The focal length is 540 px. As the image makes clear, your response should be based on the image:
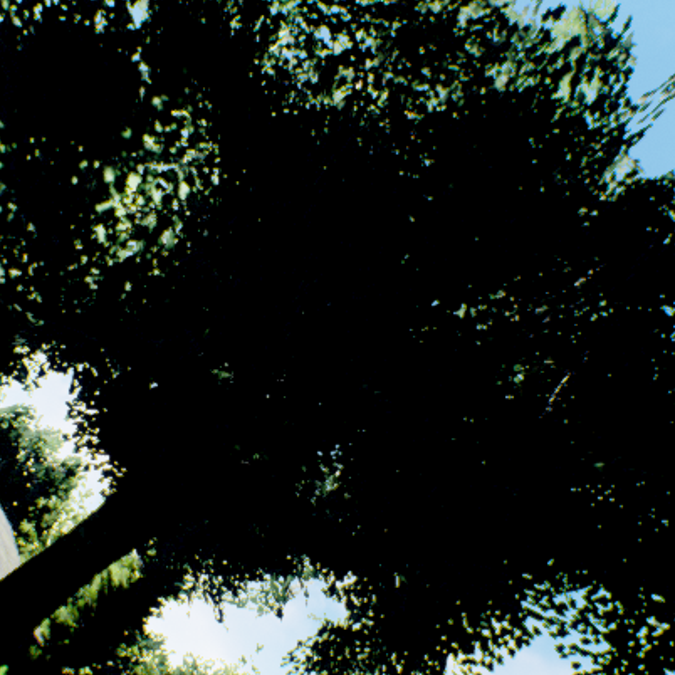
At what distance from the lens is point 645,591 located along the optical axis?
1549cm

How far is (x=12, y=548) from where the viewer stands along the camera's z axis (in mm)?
22465

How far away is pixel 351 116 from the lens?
651 inches

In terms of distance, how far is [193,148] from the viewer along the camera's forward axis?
13.0m

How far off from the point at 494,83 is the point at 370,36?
4975 millimetres

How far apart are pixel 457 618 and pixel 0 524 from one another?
64.6ft

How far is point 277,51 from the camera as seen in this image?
50.5ft

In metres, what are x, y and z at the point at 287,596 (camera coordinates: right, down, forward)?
(-2.62, 13.50, 26.43)

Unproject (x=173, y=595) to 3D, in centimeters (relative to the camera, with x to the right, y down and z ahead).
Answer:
(-1418, 2235, 4281)

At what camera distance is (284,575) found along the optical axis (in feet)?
82.9

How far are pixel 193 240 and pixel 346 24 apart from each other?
7041mm

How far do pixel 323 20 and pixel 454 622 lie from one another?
61.9 ft

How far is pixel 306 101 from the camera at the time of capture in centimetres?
1836

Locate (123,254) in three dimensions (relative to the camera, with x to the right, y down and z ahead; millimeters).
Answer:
(-6919, -2602, 16796)

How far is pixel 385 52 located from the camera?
1935cm

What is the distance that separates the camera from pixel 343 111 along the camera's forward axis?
1676 cm

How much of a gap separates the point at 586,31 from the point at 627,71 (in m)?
4.97
